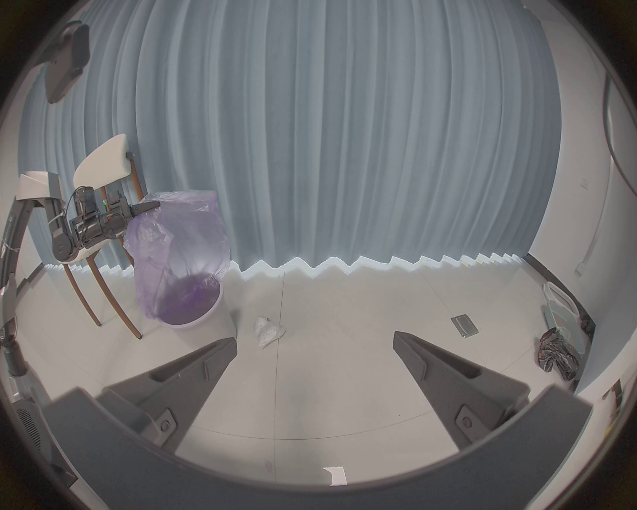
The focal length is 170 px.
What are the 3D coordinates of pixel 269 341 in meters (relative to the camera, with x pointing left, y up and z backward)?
(0.163, -0.292, -0.535)

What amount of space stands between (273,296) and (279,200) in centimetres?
43.1

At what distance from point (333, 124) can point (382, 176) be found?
1.002 ft

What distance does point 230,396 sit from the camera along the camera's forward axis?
1.302 feet

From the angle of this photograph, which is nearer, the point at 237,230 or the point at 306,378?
the point at 306,378

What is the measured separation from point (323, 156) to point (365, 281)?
0.611 m

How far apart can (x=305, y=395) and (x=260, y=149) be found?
862mm

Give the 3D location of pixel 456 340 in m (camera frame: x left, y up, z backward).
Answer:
(-0.574, -0.345, -0.534)

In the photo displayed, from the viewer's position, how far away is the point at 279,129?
563mm

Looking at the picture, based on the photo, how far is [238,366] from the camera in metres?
0.484

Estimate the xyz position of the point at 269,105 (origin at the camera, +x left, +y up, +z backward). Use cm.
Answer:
(17.4, 54.9, -48.5)

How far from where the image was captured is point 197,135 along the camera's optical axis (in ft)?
1.795

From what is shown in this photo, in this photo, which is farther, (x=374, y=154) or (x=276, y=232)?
(x=276, y=232)

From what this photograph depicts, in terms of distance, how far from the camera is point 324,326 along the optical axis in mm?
638

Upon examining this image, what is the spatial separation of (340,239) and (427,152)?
595 millimetres

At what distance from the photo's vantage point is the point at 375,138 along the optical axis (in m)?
0.582

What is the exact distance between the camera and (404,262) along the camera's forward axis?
3.195ft

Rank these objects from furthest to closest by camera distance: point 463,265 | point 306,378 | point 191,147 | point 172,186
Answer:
point 463,265
point 172,186
point 191,147
point 306,378

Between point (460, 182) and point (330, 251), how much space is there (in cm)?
79.5

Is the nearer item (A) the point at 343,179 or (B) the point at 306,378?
(B) the point at 306,378

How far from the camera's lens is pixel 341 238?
867 mm

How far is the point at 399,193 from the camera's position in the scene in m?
0.718

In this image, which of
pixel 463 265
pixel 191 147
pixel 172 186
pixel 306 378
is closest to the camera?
pixel 306 378
